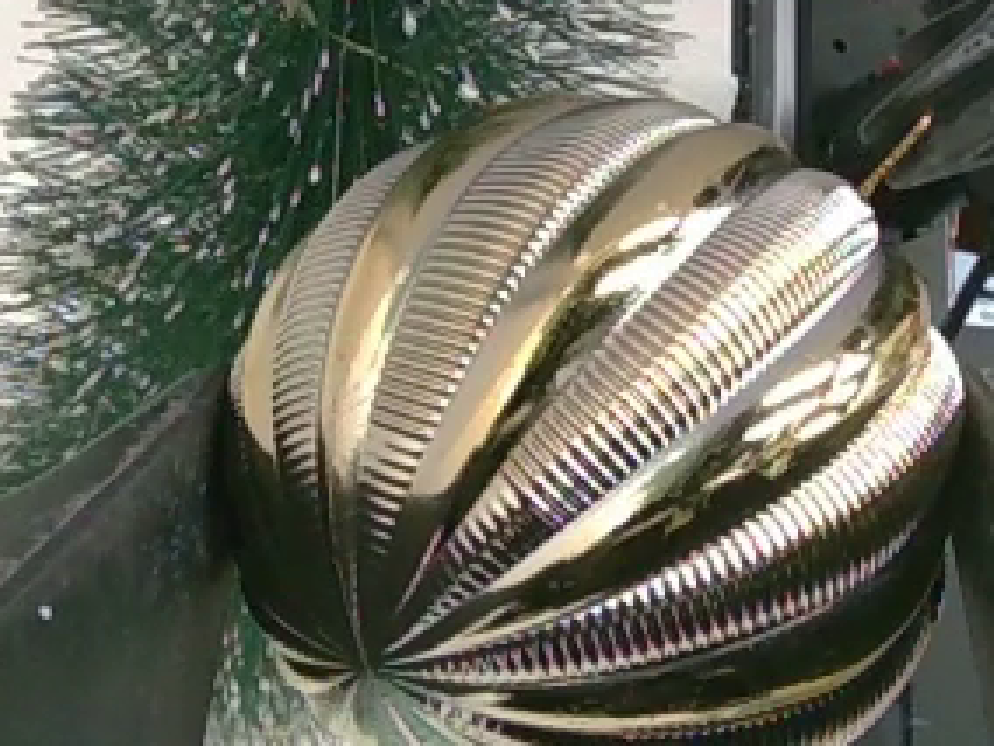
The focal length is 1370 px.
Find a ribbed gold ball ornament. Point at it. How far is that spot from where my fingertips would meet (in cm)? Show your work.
Where the fingertips would meet: pixel (603, 401), depth ≈ 14.9 cm
Ribbed gold ball ornament: pixel (596, 387), depth ≈ 12.0 cm
Forward = object depth − fingertip depth = 12.0 − 14.9 = -2.9 cm
Right of the fingertips ≈ 0.0 cm
Down from the fingertips ≈ -0.5 cm
Distance = √(forward² + right² + down²) = √((-2.9)² + 0.0² + (-0.5)²) = 2.9 cm
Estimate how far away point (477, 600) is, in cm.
11.7
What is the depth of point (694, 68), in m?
0.573
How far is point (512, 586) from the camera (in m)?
0.117
